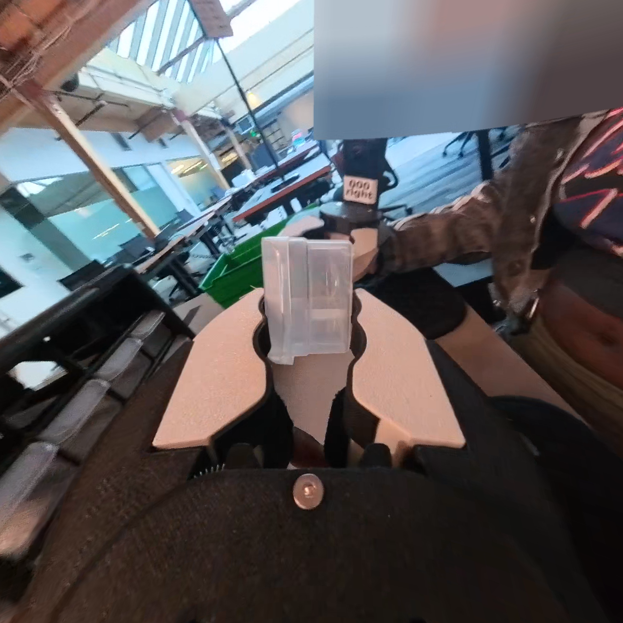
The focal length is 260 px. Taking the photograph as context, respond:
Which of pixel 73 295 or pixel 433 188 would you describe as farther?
pixel 433 188

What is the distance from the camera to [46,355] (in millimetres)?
219

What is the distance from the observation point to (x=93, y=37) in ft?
10.059

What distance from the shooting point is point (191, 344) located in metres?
0.090

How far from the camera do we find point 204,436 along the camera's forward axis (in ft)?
0.205

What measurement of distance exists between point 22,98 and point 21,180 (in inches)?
49.80

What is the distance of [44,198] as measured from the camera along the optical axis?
4278 mm

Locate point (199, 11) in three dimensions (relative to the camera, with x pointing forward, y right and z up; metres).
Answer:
(1.383, -0.595, 1.585)

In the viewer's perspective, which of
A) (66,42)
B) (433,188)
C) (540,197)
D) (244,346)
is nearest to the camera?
(244,346)

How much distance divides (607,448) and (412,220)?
0.982ft

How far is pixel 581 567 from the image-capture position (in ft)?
0.400

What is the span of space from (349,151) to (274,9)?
646.7 cm

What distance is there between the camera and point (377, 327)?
0.098 meters

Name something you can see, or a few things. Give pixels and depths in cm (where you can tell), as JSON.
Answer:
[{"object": "green bin", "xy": [232, 273], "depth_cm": 51.7}, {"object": "clear plastic drawer", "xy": [307, 297]}]

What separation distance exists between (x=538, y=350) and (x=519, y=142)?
0.763 feet

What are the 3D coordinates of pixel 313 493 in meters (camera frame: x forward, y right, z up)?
(0.052, 0.000, -0.036)

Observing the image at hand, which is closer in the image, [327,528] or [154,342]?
[327,528]

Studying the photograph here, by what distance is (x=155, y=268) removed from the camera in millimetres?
2516
